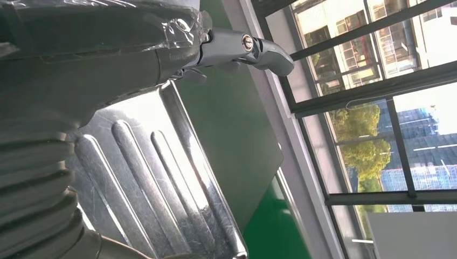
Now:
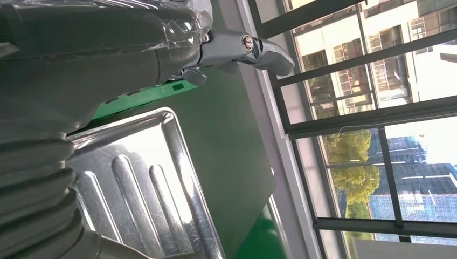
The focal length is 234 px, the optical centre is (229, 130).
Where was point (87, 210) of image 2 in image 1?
[91, 172]
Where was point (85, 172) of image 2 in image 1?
[84, 135]
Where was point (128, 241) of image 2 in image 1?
[135, 204]
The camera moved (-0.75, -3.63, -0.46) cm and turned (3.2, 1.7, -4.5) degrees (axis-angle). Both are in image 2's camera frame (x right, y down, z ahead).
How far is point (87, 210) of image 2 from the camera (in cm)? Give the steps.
Match in image 1: (91, 172)
Lens distortion: small
With the camera's turn undone = (91, 172) rotated by (-3.2, -1.7, 4.5) degrees = (76, 175)
Disparity in y = 175 - 210 = -35 px
Pixels from centre = 175 - 130 = 45 px
Depth = (focal length * move down - pixels from centre * move ahead) / disparity = (234 * (-3.63) - 45 * (-0.46)) / (-35) = (-849.42 - (-20.7)) / (-35) = -828.72 / (-35) = 23.7 cm
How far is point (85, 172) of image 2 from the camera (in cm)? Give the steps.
Match in image 1: (84, 135)
Lens distortion: small
With the camera's turn undone = (84, 135) rotated by (-3.2, -1.7, 4.5) degrees = (74, 136)
Disparity in y = 136 - 172 = -36 px
Pixels from centre = 136 - 130 = 6 px
Depth = (focal length * move down - pixels from centre * move ahead) / disparity = (234 * (-3.63) - 6 * (-0.46)) / (-36) = (-849.42 - (-2.76)) / (-36) = -846.66 / (-36) = 23.5 cm
